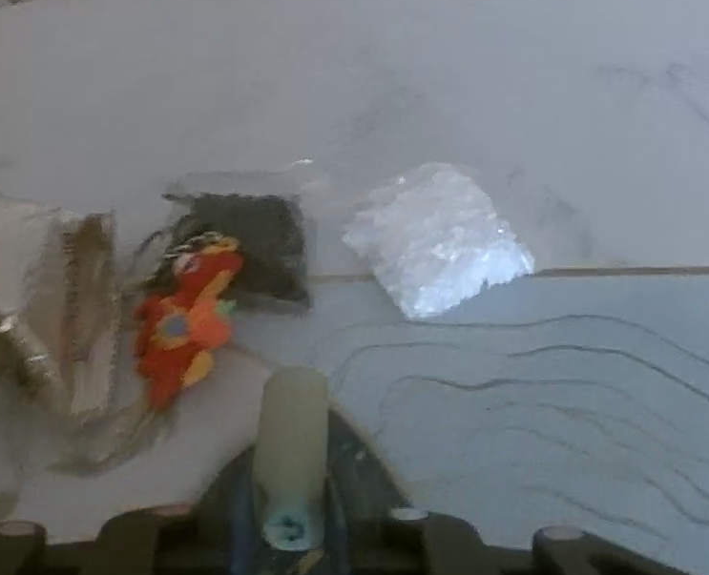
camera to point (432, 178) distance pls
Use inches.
10.2 in
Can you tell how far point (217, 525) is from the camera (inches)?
3.8 in
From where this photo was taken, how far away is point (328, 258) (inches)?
10.0 in
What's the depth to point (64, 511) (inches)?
7.8 in
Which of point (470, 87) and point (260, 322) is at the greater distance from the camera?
Point (470, 87)
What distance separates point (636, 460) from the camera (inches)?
7.6 in
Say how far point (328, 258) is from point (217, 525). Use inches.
6.4 in
